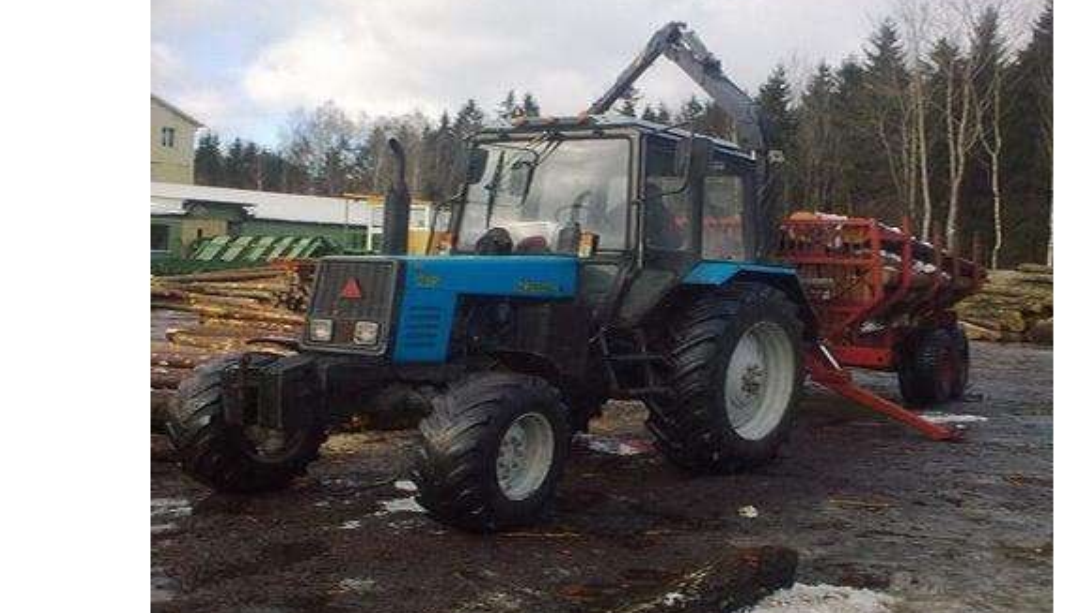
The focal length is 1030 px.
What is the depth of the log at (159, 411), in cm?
463.9
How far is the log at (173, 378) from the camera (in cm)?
488.5
